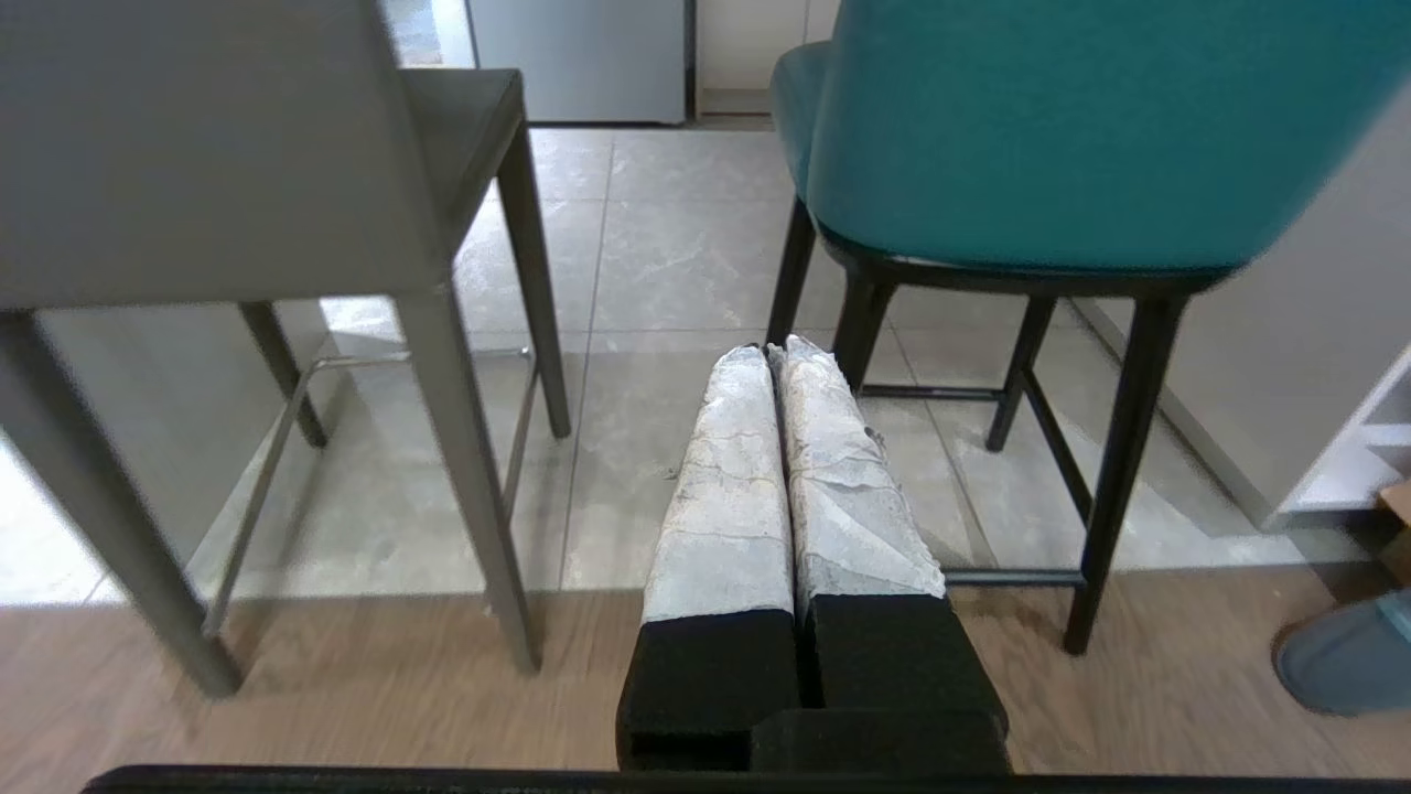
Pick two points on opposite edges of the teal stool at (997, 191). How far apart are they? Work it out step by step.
Real span ≈ 44.8 cm
Endpoints: (776, 67), (1188, 298)
Apparent span = √((1188 - 776)² + (298 - 67)²) = 472 px
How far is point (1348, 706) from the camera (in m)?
0.809
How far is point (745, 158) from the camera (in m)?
2.039
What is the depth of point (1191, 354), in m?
1.079
